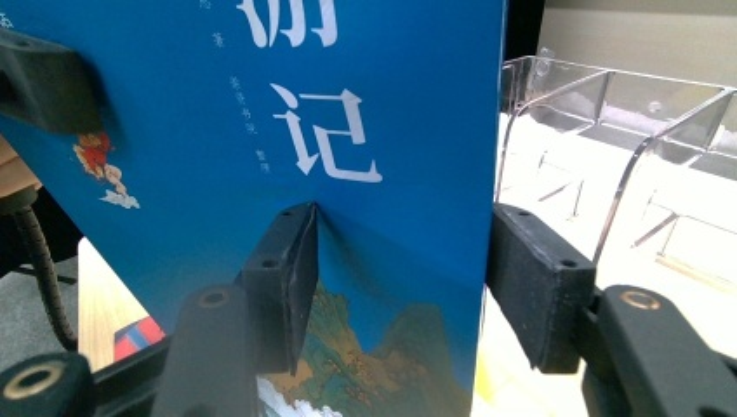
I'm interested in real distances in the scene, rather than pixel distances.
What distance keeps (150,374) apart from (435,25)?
8.1cm

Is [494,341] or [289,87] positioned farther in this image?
[494,341]

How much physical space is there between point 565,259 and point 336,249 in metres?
0.062

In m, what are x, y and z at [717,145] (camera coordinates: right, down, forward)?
(0.244, -0.045, 0.261)

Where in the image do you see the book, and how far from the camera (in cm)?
[397,287], 11.0 cm

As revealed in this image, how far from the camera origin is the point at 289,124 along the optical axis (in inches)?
3.53

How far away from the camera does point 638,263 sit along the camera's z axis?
0.314 metres

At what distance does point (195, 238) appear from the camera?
0.159 m

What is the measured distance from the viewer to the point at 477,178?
0.261ft

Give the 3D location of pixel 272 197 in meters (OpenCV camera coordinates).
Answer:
(-0.028, -0.004, 0.109)

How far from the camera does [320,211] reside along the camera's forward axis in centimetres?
10.2

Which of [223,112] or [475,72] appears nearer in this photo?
[475,72]

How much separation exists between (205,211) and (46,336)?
1.610 m

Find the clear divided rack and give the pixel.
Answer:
(626,120)

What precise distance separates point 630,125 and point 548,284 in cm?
31.6

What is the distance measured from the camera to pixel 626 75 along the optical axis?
301 millimetres

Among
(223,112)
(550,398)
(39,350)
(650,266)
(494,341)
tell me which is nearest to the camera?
(223,112)

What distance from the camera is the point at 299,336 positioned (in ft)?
0.267

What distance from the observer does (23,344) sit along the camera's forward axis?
4.164 feet
